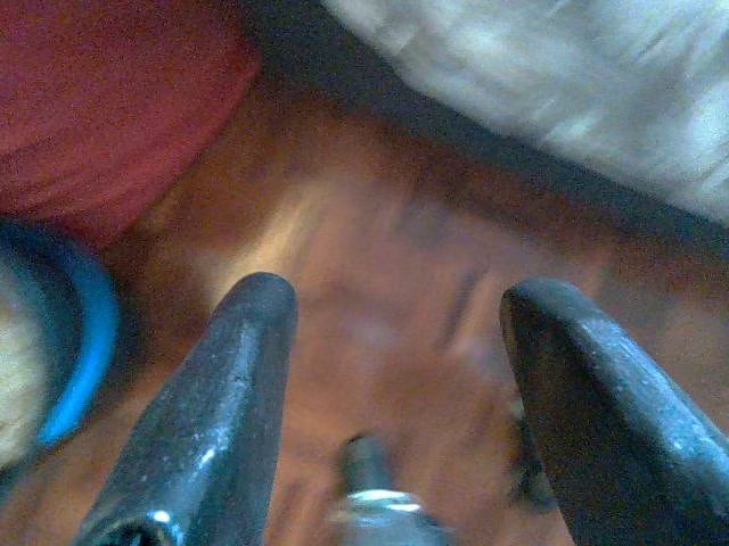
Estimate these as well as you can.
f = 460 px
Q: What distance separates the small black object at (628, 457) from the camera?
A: 60 millimeters
